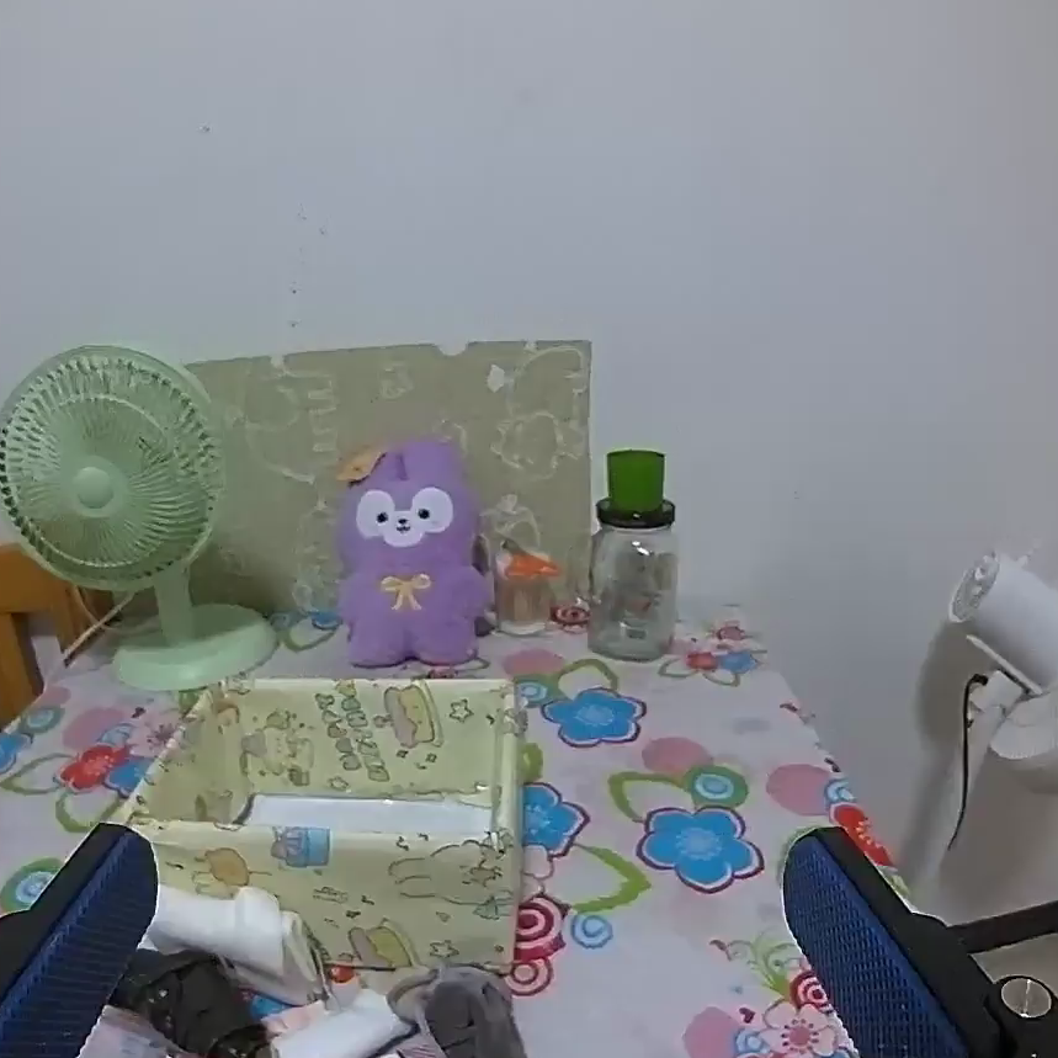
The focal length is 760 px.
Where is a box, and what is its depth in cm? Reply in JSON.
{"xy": [382, 892], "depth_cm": 34.5}
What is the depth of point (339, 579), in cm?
83.7
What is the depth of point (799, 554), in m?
0.80
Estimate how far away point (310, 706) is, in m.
0.48
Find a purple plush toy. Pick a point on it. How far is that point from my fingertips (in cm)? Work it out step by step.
Where the fingertips would meet: at (474, 825), depth ≈ 12.9 cm
Purple plush toy: at (409, 520), depth ≈ 71.0 cm
Forward = object depth - fingertip depth = 71.0 - 12.9 = 58.1 cm
Right of the fingertips ≈ -5.6 cm
Down from the fingertips ≈ -12.6 cm
Distance = √(forward² + right² + down²) = √(58.1² + (-5.6)² + (-12.6)²) = 59.7 cm
